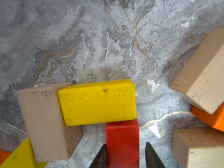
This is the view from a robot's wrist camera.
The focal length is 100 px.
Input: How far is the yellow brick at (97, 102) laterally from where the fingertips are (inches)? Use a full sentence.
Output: Centering the tool tip on the yellow brick at (97, 102) calls for a sideways translation of 0.9 inches left.
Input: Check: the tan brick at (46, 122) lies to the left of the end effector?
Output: yep
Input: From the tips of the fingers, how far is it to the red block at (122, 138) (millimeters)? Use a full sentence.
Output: Right now, the red block at (122, 138) is 20 millimeters from the gripper tips.
